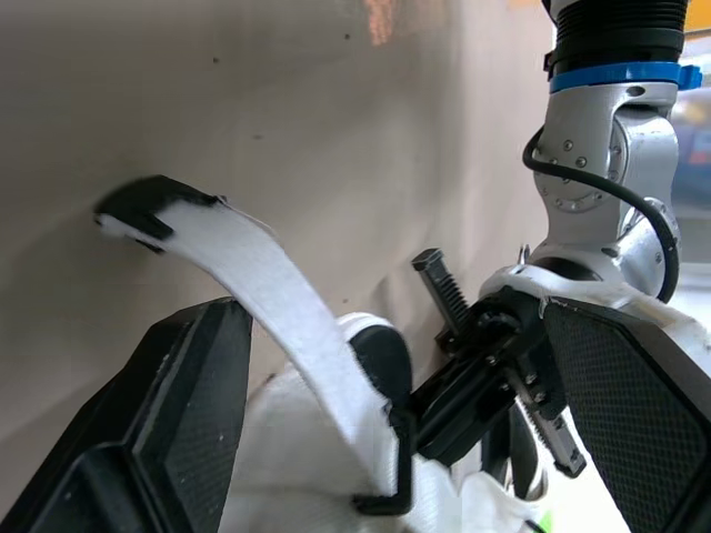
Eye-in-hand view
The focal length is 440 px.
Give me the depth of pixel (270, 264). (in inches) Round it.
Pixel (270, 264) is at a depth of 4 in.

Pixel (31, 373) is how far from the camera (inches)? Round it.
Relative to the camera, pixel (31, 373) sits at a depth of 3 in.

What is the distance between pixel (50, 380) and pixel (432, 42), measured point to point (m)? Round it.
Taking depth into account, pixel (50, 380) and pixel (432, 42) are 0.24 m apart.

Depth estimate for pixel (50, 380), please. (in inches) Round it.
Pixel (50, 380) has a depth from the camera of 3 in.

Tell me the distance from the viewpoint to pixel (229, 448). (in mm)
Pixel (229, 448) is at a depth of 79 mm.

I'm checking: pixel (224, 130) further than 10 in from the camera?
No

